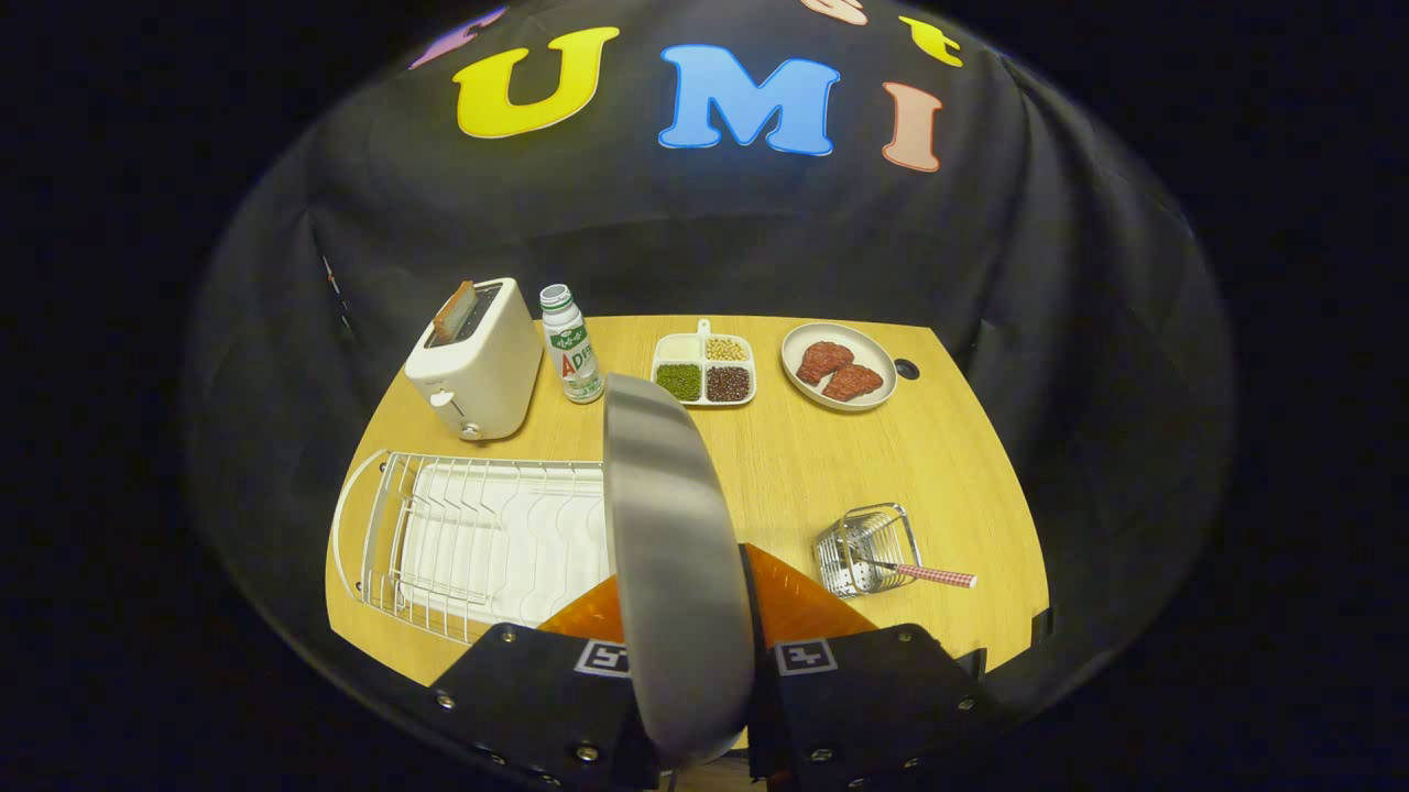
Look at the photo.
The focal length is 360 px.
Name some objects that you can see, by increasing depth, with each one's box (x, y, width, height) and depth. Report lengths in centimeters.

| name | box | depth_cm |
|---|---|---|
| white dish rack | [332, 451, 278, 194] | 32.9 |
| white toaster | [404, 278, 139, 163] | 34.7 |
| metal wire basket | [813, 503, 109, 95] | 35.4 |
| bread slice | [433, 280, 45, 62] | 36.3 |
| white bottle | [540, 284, 64, 120] | 42.5 |
| brown meat patty | [822, 363, 61, 39] | 54.4 |
| brown meat patty | [797, 341, 57, 44] | 57.6 |
| white divided plate | [651, 319, 106, 88] | 58.0 |
| white divided plate | [782, 322, 116, 89] | 60.0 |

